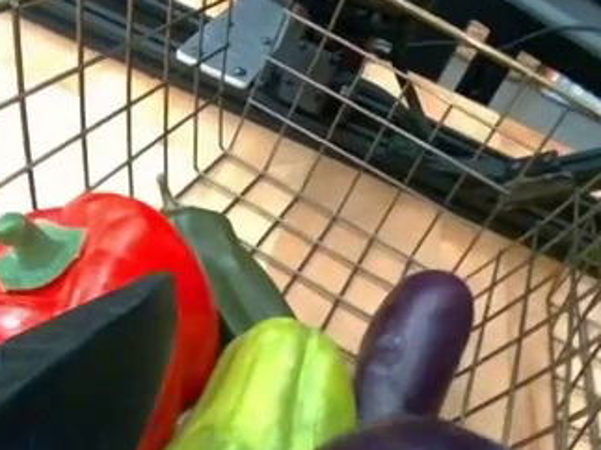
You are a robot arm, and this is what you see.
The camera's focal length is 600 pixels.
the green pepper at (x=268, y=408) depth estimate (centimetres): 17
farther target (the surface at (x=293, y=376), the surface at (x=412, y=307)): surface at (x=412, y=307)
the surface at (x=367, y=350) vs the surface at (x=188, y=423) nearer camera: surface at (x=188, y=423)
the surface at (x=267, y=79) z distance from camera (centimetres): 38
the surface at (x=397, y=162) vs the surface at (x=196, y=426) nearer: surface at (x=196, y=426)
